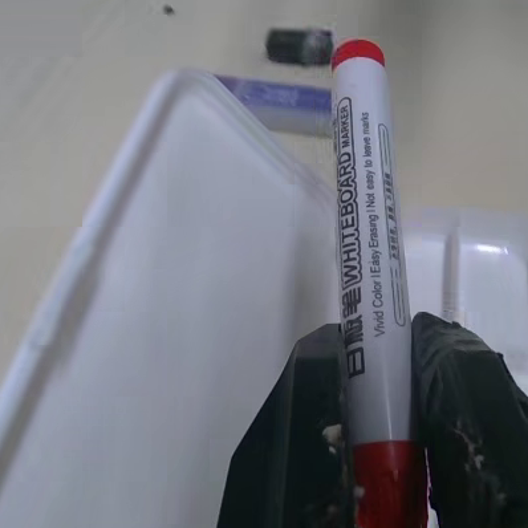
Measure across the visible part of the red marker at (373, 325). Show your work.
Real size ~ 1.3 cm
Opposite edges: (342, 328), (411, 322)
Size in the image = sqrt((411 - 342)**2 + (328 - 322)**2) = 69 px
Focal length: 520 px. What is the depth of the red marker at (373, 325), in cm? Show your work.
Depth = focal length * real size / size in the image = 520 * 1.3 / 69 = 9.8 cm
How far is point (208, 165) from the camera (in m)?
0.17
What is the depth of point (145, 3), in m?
0.35
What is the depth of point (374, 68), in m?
0.12
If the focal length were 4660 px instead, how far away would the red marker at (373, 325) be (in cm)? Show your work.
Depth = focal length * real size / size in the image = 4660 * 1.3 / 69 = 87.8 cm
